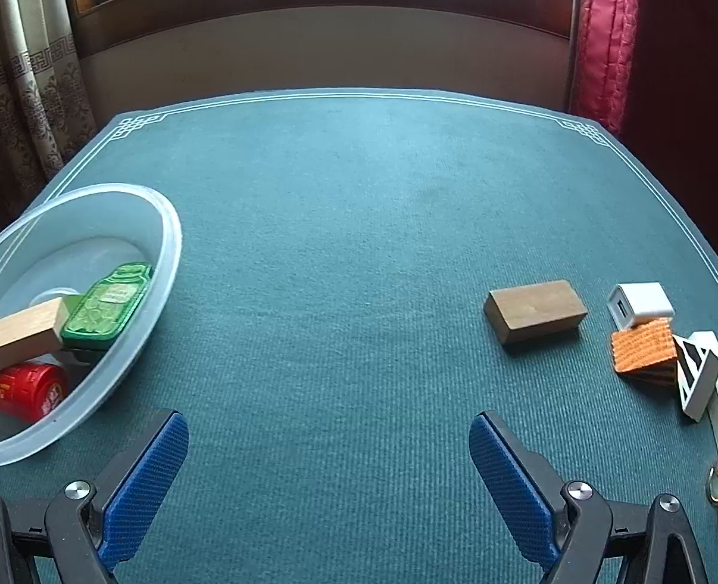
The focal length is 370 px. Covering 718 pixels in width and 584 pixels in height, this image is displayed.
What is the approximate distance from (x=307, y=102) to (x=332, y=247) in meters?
0.28

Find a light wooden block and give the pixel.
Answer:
(8, 342)

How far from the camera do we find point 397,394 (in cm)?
16.5

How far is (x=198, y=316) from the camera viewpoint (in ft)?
0.62

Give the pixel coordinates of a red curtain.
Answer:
(602,18)

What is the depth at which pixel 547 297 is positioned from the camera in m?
0.19

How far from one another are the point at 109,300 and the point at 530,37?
80.8 centimetres

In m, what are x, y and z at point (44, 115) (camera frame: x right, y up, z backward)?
(-0.628, 0.378, -0.473)

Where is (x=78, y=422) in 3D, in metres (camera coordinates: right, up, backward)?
(-0.116, -0.054, -0.112)

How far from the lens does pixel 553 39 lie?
54.1 cm

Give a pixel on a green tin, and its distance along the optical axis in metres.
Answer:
[108, 304], 0.153 metres

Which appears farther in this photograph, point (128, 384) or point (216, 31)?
point (216, 31)

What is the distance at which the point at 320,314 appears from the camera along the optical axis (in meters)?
0.19

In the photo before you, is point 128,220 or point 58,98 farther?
point 58,98

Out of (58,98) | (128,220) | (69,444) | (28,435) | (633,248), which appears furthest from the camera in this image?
(58,98)

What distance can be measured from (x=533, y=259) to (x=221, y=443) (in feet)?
0.72

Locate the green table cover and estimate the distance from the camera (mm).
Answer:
(356,238), 236 mm

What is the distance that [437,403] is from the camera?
0.16 meters

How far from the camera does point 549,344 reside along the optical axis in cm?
18.5

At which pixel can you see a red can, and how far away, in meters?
(19, 391), 0.115 meters

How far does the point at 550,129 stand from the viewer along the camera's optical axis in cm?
40.3

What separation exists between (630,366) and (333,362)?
0.17m
